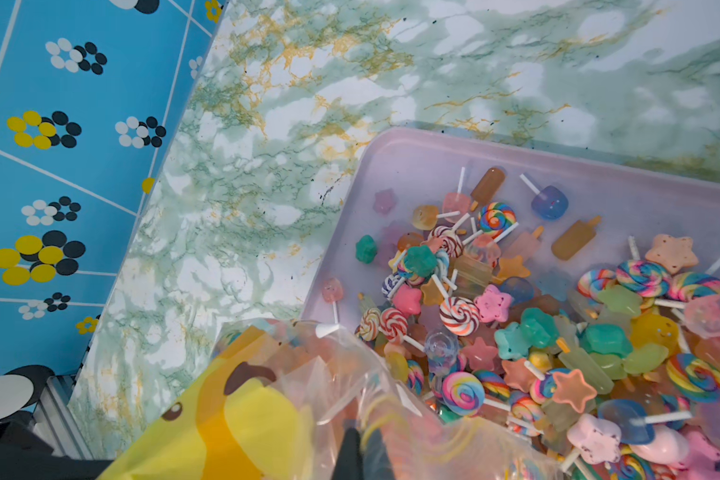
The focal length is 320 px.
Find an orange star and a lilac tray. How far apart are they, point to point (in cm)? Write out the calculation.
Orange star: pixel (576, 392), depth ≈ 17.5 cm
Lilac tray: pixel (645, 204), depth ≈ 21.1 cm
Offset across the image ≈ 12.5 cm
Depth offset = 21.1 - 17.5 = 3.6 cm
Straight-line distance = √(offset across the image² + depth offset²) = √(12.5² + 3.6²) = 13.0 cm
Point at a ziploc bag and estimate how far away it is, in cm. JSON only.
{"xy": [224, 474], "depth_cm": 11.7}
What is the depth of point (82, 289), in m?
0.530
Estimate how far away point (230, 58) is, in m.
0.444
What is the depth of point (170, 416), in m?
0.123
